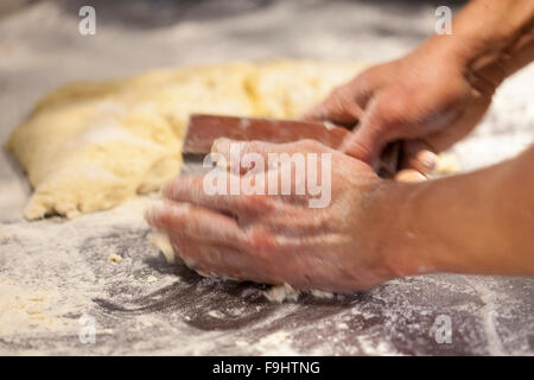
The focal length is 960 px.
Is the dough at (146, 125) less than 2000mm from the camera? yep
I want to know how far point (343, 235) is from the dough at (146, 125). 278mm
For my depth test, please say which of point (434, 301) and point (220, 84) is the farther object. point (220, 84)
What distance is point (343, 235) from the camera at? 532mm
